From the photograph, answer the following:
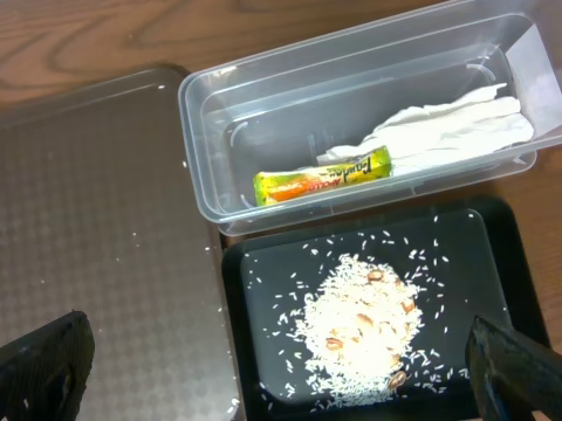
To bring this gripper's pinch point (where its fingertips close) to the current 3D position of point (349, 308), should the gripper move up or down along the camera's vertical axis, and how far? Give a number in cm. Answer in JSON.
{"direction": "down", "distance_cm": 6.1}

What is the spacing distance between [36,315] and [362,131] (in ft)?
1.335

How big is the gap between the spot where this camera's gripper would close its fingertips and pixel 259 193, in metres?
0.288

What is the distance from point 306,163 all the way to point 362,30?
137 mm

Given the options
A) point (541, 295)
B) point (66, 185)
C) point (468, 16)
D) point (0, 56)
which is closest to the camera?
point (468, 16)

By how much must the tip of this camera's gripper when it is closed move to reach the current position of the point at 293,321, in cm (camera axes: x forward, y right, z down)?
(28.4, 1.4, 7.6)

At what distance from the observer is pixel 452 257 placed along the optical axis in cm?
37.1

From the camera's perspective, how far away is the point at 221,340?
38.5 centimetres

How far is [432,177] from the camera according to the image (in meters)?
0.355

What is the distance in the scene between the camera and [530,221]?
0.369 meters

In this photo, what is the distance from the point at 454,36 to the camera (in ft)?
1.147

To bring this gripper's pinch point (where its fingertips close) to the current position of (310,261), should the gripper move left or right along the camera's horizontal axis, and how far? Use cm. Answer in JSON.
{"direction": "right", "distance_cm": 3.2}

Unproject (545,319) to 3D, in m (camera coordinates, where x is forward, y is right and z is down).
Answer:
(0.354, 0.245, 0.102)

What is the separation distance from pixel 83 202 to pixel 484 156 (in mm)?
413

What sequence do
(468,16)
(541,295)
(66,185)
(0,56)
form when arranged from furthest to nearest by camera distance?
1. (0,56)
2. (66,185)
3. (541,295)
4. (468,16)

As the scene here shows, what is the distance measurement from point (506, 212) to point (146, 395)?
397mm

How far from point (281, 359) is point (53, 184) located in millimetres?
323

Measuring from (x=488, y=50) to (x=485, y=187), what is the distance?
0.440 ft

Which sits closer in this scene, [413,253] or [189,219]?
[413,253]

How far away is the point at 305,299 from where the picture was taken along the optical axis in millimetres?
381

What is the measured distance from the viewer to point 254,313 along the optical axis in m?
0.386

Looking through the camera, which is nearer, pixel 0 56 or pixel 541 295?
pixel 541 295

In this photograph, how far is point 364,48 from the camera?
1.113ft

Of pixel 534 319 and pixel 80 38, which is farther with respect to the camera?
pixel 80 38

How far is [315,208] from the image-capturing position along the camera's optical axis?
389mm

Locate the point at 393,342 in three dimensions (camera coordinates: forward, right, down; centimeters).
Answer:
(36.4, 10.8, 12.6)

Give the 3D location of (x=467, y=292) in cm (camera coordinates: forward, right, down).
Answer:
(36.5, 17.8, 7.9)
